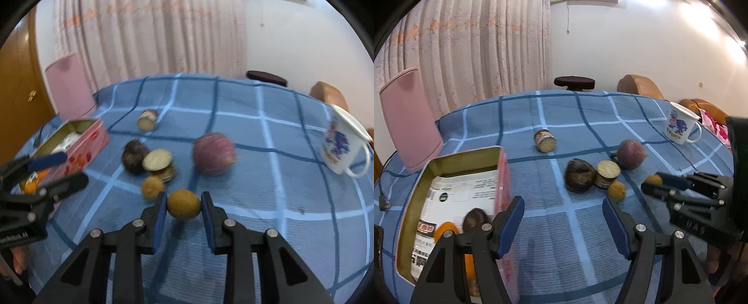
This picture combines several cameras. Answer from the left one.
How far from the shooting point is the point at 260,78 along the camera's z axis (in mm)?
1426

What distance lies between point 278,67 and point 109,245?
2.61m

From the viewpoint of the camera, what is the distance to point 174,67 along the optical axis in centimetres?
118.7

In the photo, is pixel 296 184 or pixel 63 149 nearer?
pixel 296 184

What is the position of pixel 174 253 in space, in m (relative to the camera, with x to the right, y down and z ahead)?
(-0.007, 0.084, 0.110)

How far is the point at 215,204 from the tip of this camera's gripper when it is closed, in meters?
0.04

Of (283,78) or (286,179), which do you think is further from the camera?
(283,78)

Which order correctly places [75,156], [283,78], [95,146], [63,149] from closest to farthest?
[75,156] < [95,146] < [63,149] < [283,78]

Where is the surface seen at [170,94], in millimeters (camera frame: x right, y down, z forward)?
(-29, -164, 330)

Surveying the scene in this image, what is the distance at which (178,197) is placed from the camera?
0.11m

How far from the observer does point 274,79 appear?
53.45 inches

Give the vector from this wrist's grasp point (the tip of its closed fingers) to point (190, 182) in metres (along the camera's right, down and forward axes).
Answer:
(0.009, -0.011, 0.037)

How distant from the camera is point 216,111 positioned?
0.28 m

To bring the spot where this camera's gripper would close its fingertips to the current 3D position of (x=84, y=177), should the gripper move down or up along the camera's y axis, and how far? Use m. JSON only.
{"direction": "up", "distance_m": 0.020}

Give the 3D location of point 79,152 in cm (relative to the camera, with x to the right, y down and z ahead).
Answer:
(-16.3, -1.1, 18.3)

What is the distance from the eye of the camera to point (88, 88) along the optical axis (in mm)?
354

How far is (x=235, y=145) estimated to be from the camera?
7.98 inches

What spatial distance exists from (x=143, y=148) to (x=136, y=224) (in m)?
0.11

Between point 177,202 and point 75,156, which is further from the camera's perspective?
point 75,156

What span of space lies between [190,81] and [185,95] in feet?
0.14

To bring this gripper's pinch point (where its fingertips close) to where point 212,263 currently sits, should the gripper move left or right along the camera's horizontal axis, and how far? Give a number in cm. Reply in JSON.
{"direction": "right", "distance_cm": 2.5}

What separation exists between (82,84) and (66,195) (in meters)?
0.41

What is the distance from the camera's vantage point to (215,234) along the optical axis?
7.0 cm

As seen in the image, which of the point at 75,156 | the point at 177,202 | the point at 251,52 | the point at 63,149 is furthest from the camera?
the point at 251,52

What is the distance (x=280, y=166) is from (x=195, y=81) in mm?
274

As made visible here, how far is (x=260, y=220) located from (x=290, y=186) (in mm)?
65

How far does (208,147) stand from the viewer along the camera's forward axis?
0.14 meters
